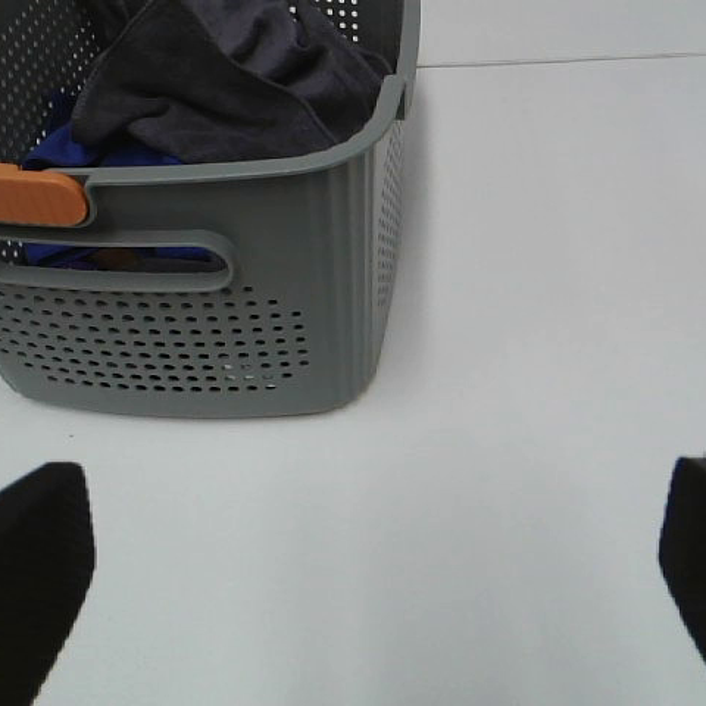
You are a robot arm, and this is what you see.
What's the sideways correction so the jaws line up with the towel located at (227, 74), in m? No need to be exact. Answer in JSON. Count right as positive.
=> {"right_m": -0.09}
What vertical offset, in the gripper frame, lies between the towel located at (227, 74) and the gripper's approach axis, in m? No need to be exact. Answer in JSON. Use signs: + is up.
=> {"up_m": 0.05}
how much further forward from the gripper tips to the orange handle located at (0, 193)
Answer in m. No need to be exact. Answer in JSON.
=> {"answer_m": 0.19}
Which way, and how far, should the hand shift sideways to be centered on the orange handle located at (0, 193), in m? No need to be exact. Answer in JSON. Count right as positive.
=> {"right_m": -0.15}
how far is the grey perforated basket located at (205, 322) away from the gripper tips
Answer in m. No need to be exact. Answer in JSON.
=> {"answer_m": 0.25}
